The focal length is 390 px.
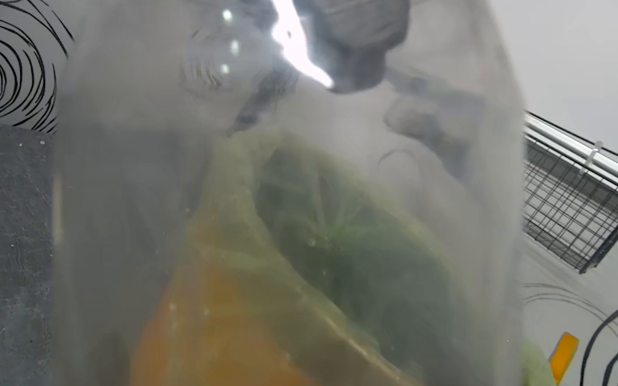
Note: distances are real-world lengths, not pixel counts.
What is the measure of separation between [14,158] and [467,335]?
62.9cm

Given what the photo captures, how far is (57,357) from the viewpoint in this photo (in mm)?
368

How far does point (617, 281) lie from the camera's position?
0.56 meters

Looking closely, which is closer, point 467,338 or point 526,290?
point 467,338

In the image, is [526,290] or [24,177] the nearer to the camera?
[24,177]

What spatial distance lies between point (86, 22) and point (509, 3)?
71.9 centimetres

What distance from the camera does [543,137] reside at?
569 mm

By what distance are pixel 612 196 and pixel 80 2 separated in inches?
32.55

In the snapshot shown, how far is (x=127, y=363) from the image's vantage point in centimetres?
30.8

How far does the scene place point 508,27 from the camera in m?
0.63

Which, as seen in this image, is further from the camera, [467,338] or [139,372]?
[467,338]

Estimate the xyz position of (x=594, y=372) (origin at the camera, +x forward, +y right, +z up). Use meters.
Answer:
(0.571, 0.363, -0.207)

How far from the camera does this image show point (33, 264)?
16.70 inches

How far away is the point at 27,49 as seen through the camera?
584mm

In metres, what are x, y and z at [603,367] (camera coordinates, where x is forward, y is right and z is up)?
(0.566, 0.371, -0.199)

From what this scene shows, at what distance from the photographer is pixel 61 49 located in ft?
2.02

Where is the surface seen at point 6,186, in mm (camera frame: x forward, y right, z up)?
(482, -396, 9)

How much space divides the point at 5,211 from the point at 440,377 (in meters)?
0.53

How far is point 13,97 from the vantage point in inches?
24.21

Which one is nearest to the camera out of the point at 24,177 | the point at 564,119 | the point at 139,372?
the point at 139,372

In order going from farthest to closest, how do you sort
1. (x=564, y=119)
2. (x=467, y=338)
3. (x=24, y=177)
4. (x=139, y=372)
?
(x=564, y=119) → (x=24, y=177) → (x=467, y=338) → (x=139, y=372)

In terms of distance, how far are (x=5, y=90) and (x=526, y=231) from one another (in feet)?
2.81

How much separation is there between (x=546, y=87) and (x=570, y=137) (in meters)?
0.09
